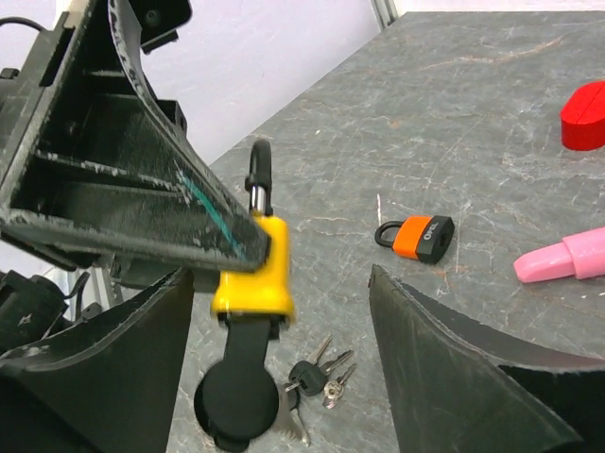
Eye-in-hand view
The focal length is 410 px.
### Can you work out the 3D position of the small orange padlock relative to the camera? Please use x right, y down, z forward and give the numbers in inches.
(4.9, 0.3, 14.3)

